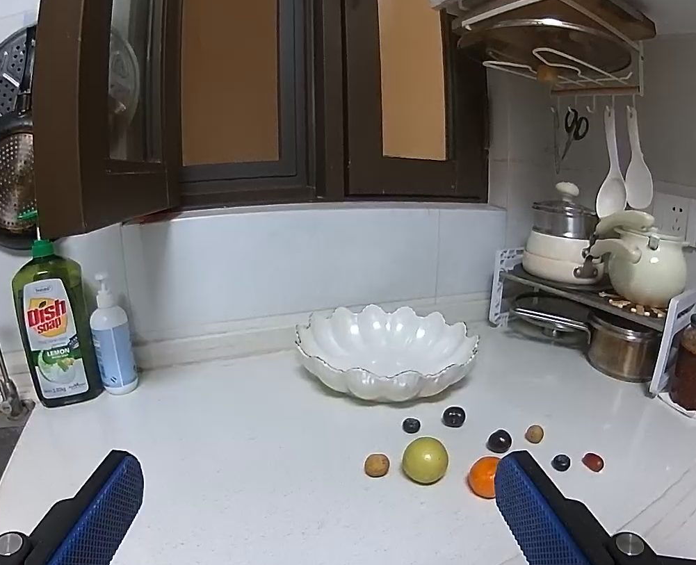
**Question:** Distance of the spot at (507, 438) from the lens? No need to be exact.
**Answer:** Around 460 millimetres.

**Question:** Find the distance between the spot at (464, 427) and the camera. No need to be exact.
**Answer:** 519 millimetres, roughly.

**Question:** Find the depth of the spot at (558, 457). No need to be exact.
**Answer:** It's 426 millimetres away.

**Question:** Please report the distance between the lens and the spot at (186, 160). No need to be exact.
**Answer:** It's about 773 millimetres away.

